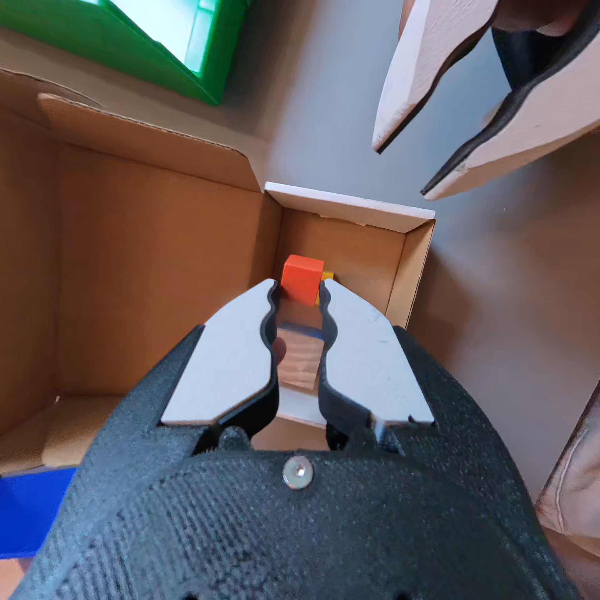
Q1. For this image, determine the depth of point x=212, y=165. (Unit: cm) A rough figure will do. Digits only.
A1. 13

Q2. Are the camera and point x=118, y=40 separated by more than 24cm? Write 1 for yes and 0 for no.
A2. 0

Q3. how far away is point x=364, y=584 from the camera in this shot
(Unit: cm) A rough figure will do. Digits only.
A3. 4

Q4. Compute the depth of point x=561, y=404 in camera coordinates. (Unit: cm) A rough figure will do. Digits only.
A4. 20

Q5. Going by depth from the camera, is point x=144, y=514 the nearer one relative to point x=128, y=289? Write 1 for yes and 0 for no.
A5. 1

Q6. Give the 3D distance separating point x=364, y=584 and point x=144, y=514. (Unit: cm) A rough figure will do. Digits only.
A6. 4

Q7. Can you tell how far point x=511, y=369 is from the camera? (Unit: cm) A rough figure will do. Digits only.
A7. 20

Q8. If you stretched a string from point x=561, y=404 straight to point x=212, y=165, how long would it be? (Unit: cm) A rough figure will do. Digits only.
A8. 31

